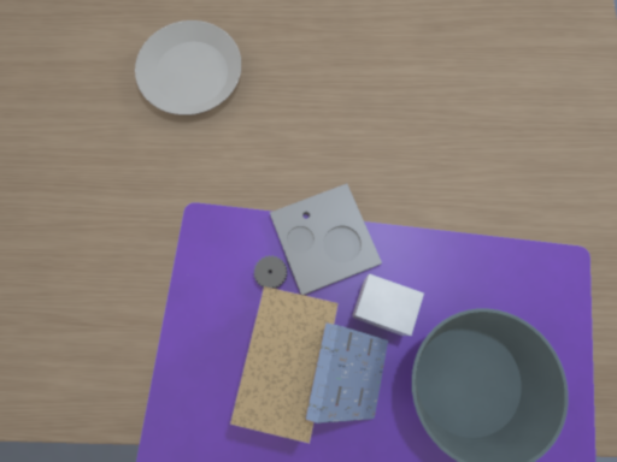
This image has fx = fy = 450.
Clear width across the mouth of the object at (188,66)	146 millimetres
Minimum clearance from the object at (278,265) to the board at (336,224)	5 millimetres
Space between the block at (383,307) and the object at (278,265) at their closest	94 millimetres
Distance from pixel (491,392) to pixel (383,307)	167 millimetres
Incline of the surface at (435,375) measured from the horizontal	0°
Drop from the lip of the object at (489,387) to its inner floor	65 millimetres
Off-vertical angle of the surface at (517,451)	13°
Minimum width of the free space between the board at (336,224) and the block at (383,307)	10 millimetres
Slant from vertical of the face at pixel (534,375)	14°
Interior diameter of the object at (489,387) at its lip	157 millimetres
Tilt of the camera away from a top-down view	14°
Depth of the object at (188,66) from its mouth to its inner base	17 millimetres
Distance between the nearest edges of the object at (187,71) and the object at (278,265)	217 millimetres
